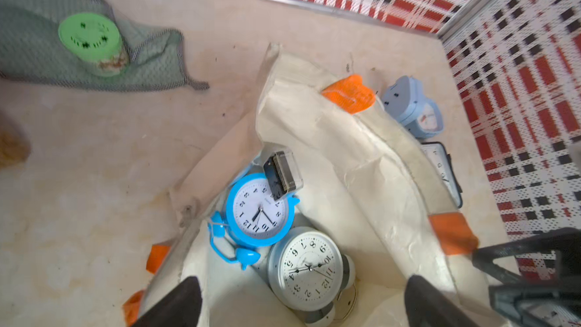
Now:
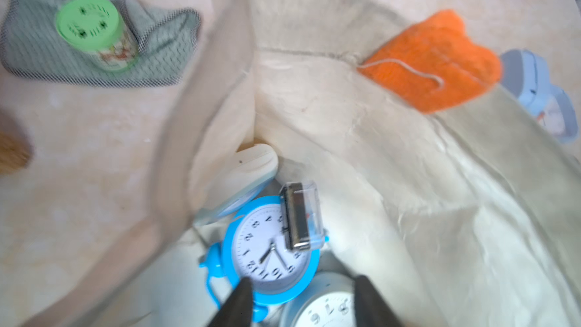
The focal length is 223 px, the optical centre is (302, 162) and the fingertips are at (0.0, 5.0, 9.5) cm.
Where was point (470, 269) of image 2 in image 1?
[380, 190]
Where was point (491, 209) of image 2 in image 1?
[385, 157]
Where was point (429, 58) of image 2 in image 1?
[349, 91]
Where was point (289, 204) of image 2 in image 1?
[277, 165]
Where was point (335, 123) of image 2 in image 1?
[305, 120]
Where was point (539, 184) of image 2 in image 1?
[400, 141]
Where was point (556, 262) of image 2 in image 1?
[411, 176]
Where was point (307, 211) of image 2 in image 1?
[290, 167]
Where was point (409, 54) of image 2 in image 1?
[342, 89]
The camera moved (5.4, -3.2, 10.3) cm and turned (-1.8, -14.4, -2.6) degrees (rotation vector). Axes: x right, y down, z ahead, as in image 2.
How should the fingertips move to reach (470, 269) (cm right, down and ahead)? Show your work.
Same point in image 1: (380, 190)
Lens distortion: small
Corrected for the turn = (380, 190) rotated by (1.8, 14.4, 2.6) degrees = (449, 191)
Shift in y = 191 - 269 = -78 px
Pixels from centre = 191 - 162 = 29 px
Depth = (focal length * move down - pixels from centre * move ahead) / shift = (223 * (-3.2) - 29 * 10.3) / (-78) = (-713.6 - 298.7) / (-78) = -1012.3 / (-78) = 13.0 cm
Right of the camera ≈ 9.8 cm
Down from the camera ≈ 5.8 cm
Offset = (right, down, depth) - fingertips = (9.8, 5.8, 13.0) - (0.0, 5.0, 9.5) = (9.8, 0.8, 3.5) cm
Between the fingers? no
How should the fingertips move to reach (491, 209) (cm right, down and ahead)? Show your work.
Same point in image 1: (385, 157)
Lens distortion: small
Corrected for the turn = (385, 157) rotated by (1.8, 14.4, 2.6) degrees = (458, 154)
Shift in y = 154 - 209 = -55 px
Pixels from centre = 154 - 162 = -8 px
Depth = (focal length * move down - pixels from centre * move ahead) / shift = (223 * (-3.2) - (-8) * 10.3) / (-55) = (-713.6 - (-82.4)) / (-55) = -631.2 / (-55) = 11.5 cm
Right of the camera ≈ 9.8 cm
Down from the camera ≈ 2.2 cm
Offset = (right, down, depth) - fingertips = (9.8, 2.2, 11.5) - (0.0, 5.0, 9.5) = (9.8, -2.8, 2.0) cm
Between the fingers? no
